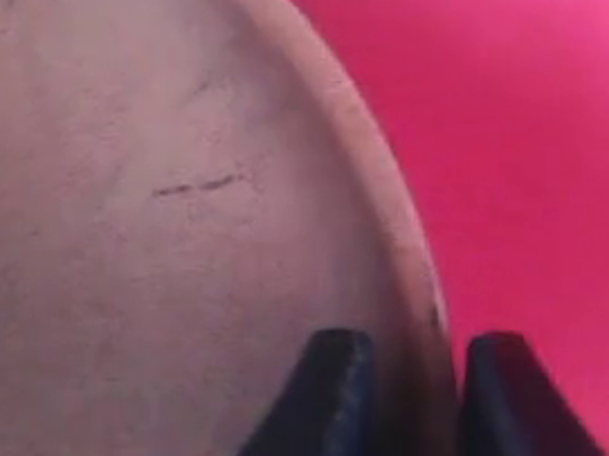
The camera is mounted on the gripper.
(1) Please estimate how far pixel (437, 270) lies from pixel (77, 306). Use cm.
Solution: 4.1 centimeters
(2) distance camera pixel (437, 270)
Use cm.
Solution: That's 13.0 centimeters.
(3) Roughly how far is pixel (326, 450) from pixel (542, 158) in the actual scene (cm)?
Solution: approx 4.9 centimeters
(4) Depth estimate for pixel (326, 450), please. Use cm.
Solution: It's roughly 9.2 centimeters from the lens.
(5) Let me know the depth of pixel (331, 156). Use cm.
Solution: Around 12.2 centimeters.
